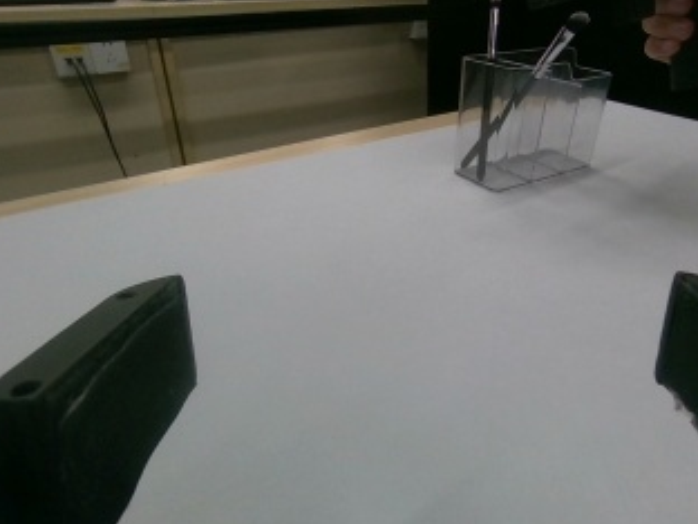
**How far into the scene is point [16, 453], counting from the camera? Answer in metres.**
0.056

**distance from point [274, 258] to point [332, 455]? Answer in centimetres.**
15.7

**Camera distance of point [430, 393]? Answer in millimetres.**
217

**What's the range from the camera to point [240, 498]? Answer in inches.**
7.0

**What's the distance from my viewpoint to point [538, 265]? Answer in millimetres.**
306

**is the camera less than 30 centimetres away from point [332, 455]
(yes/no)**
yes

